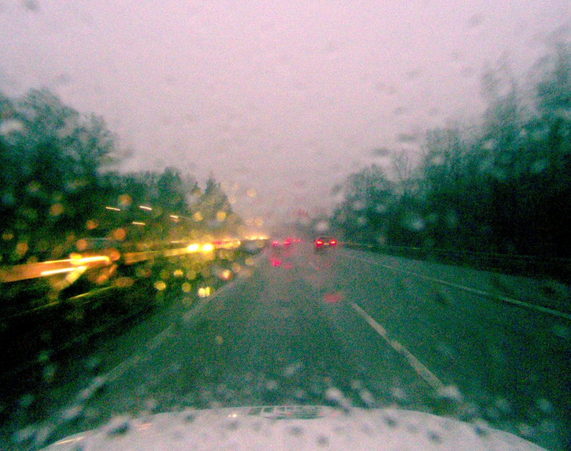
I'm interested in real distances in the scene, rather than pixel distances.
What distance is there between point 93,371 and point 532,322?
283 inches

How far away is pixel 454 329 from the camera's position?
7361mm

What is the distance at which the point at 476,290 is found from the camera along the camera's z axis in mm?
12885

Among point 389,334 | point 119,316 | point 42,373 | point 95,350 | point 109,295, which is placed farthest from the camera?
point 109,295

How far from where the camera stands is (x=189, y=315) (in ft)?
29.3

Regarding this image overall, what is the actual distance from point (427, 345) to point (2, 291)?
6.13 meters

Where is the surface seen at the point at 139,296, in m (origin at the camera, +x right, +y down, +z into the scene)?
(-3.26, 1.55, 9.95)

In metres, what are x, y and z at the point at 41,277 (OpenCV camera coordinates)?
(-4.24, 0.89, 7.76)

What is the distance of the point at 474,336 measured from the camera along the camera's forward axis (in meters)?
6.93

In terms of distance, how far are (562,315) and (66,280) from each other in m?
9.38

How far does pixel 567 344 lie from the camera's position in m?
6.26

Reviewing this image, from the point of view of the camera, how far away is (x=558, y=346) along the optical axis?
628 centimetres

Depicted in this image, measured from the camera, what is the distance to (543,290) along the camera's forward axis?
17.3 meters

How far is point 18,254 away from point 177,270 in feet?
35.8

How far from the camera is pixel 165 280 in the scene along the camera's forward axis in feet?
44.1

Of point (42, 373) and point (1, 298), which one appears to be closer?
point (42, 373)

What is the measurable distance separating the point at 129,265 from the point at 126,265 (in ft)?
0.32

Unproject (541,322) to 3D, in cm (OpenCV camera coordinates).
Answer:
(445, 168, 796)

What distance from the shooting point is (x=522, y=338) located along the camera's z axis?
263 inches

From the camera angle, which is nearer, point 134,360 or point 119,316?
point 134,360

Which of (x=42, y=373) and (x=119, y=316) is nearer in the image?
(x=42, y=373)

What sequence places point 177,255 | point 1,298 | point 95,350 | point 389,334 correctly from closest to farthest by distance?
point 1,298 → point 95,350 → point 389,334 → point 177,255

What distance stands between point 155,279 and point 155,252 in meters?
0.86
